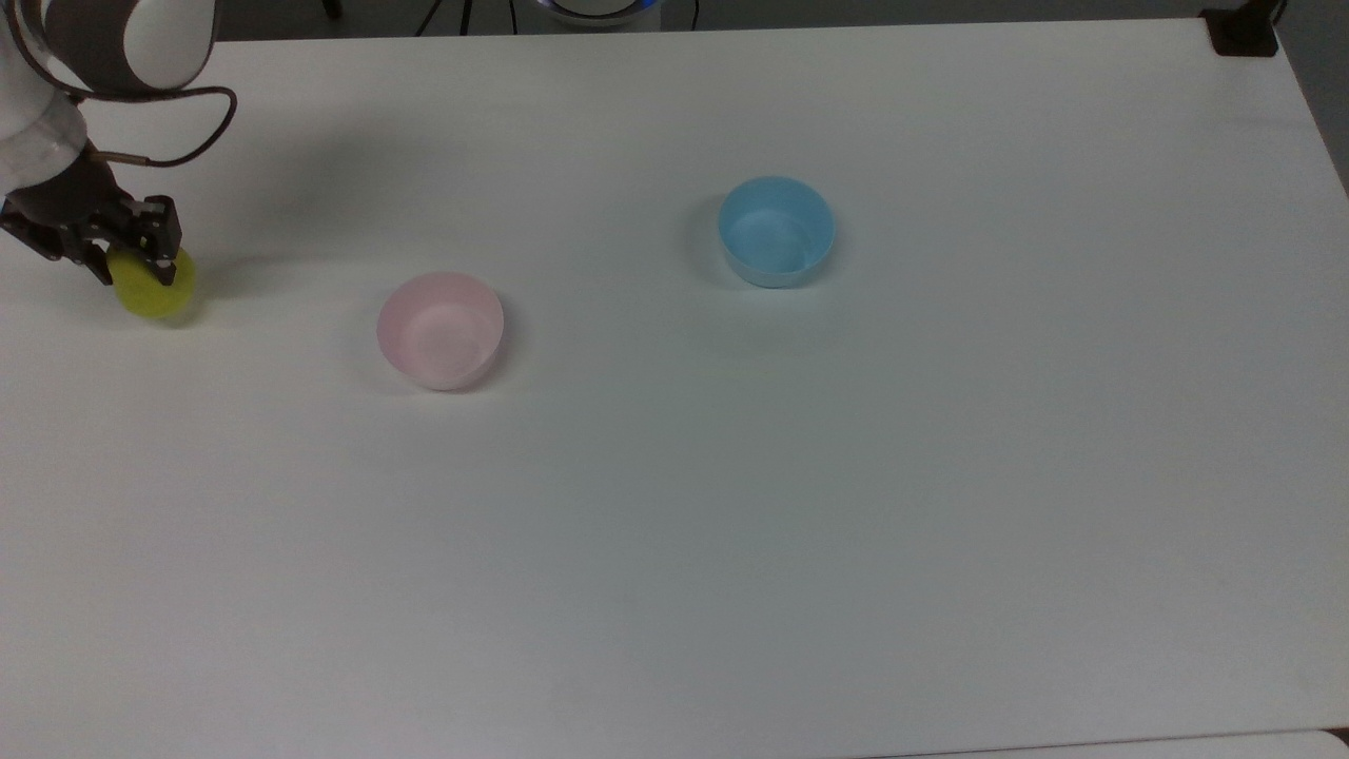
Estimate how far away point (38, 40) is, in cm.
62.4
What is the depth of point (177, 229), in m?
0.824
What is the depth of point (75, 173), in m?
0.716
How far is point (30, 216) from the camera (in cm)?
73.7
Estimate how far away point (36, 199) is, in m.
0.713
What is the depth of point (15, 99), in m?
0.643
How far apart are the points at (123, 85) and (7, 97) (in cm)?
9.1
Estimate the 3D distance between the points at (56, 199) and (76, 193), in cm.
1.4
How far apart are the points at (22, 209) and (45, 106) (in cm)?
10.3
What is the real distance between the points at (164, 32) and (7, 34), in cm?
11.4
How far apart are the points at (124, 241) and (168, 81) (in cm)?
22.4
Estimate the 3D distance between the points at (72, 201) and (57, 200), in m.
0.010
